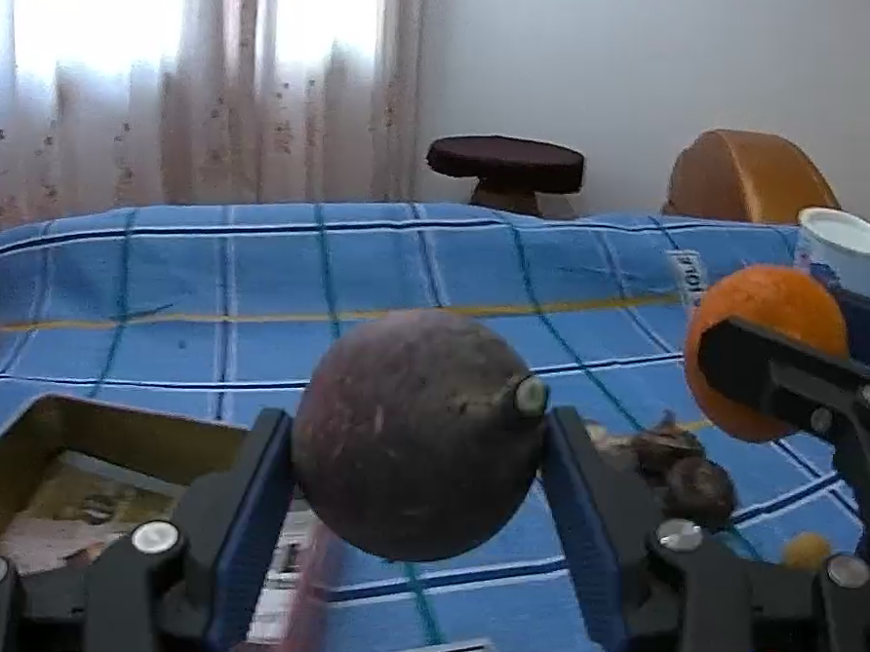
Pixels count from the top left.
Width across the dark round fruit seen at column 421, row 415, please. (in inches) Leave out the unit.

1.7

Checking: how far is the dark round fruit seen at column 421, row 415 from my camera right now in inches? Leave out the unit.

3.8

